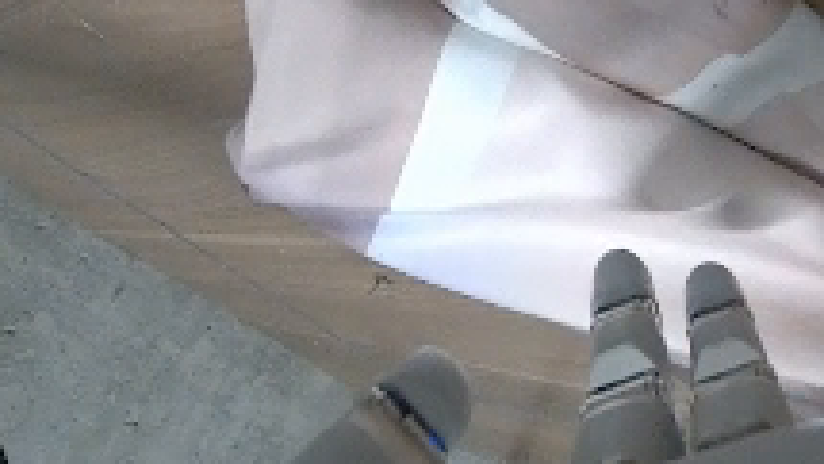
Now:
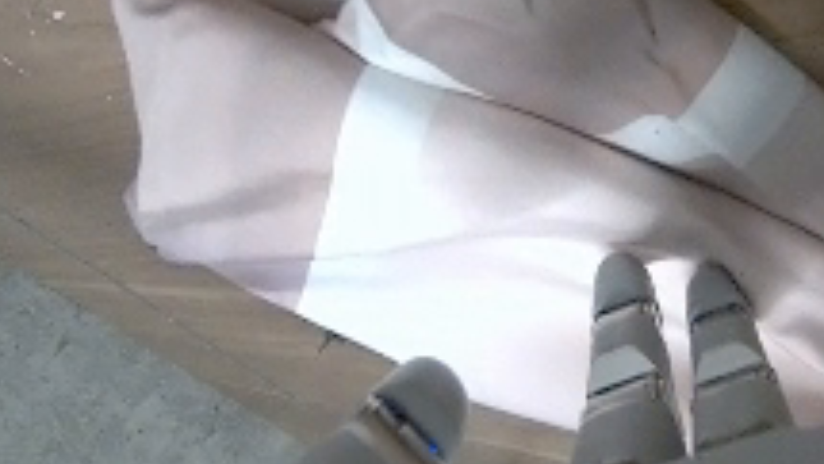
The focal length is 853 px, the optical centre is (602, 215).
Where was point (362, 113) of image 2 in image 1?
[451, 67]
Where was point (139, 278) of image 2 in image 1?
[198, 226]
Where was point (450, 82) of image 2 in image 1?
[533, 43]
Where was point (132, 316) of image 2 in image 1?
[185, 263]
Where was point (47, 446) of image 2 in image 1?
[109, 386]
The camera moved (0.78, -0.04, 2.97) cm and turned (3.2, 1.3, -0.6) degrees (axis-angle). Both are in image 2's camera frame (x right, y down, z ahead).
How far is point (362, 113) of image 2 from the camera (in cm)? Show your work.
Match in image 1: (451, 67)
Lens distortion: small, but non-square pixels can throw off triangulation
Estimated depth ~ 19.6 cm
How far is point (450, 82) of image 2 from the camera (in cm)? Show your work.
Match in image 1: (533, 43)
Lens distortion: small, but non-square pixels can throw off triangulation
Estimated depth ~ 17.9 cm
